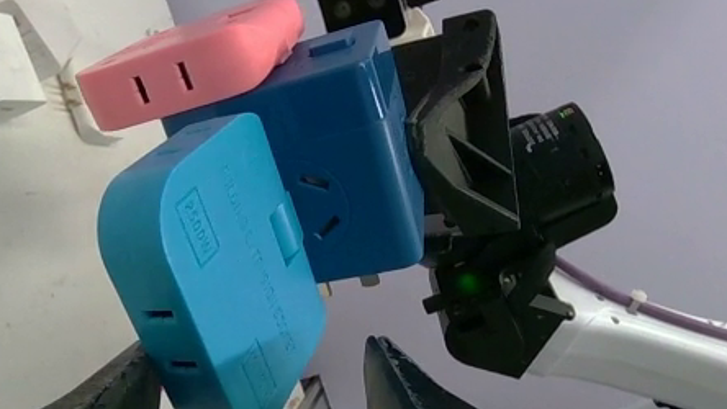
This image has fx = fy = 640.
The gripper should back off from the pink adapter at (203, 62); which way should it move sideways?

Right.

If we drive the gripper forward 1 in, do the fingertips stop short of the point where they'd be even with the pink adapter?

Yes.

